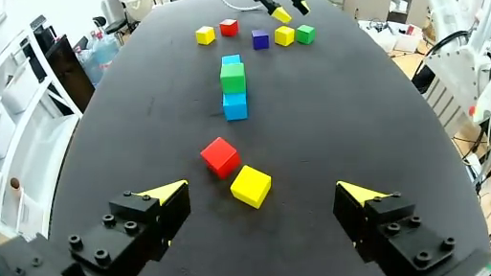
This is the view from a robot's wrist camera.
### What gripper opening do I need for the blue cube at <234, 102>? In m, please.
0.03 meters

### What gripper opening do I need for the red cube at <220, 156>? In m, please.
0.04 meters

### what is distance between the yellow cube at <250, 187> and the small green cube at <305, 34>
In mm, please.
331 millimeters

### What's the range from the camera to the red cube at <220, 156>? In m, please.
0.21 meters

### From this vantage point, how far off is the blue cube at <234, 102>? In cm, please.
26 centimeters

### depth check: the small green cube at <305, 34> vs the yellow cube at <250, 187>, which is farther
The small green cube

